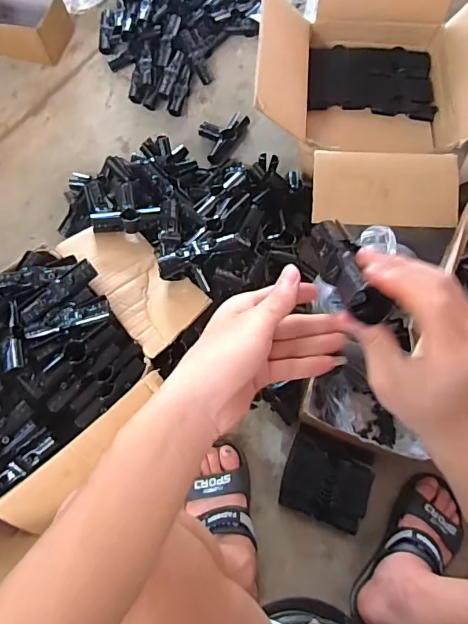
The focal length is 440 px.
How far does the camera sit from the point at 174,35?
1030 millimetres

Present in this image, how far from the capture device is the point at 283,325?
14.32 inches

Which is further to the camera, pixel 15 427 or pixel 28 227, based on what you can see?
pixel 28 227

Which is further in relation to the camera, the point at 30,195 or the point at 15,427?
the point at 30,195

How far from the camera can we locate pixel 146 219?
779mm

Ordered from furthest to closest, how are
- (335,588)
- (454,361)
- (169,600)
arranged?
(335,588), (169,600), (454,361)

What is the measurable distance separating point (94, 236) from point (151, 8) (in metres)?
0.664

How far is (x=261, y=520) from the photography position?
0.751 meters

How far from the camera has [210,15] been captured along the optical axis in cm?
106.1

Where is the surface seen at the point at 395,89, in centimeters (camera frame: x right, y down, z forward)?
(35.5, -48.9, 96.4)

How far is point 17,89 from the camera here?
103.0 cm

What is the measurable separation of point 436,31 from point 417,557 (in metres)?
1.014

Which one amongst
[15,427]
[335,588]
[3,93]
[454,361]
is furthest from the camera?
[3,93]

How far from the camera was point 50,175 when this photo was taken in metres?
0.958

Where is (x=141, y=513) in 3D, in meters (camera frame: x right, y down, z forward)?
(-0.062, 0.134, 0.300)

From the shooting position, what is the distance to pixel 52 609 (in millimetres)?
286

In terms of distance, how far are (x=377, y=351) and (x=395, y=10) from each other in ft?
3.065

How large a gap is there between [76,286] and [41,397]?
0.175m

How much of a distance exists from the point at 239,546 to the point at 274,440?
0.182 meters

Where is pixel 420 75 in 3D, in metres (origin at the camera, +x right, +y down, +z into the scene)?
(0.419, -0.532, 0.985)

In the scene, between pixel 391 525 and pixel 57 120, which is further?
pixel 57 120

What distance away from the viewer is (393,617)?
0.625 metres

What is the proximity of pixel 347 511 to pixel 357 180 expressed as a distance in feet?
1.856
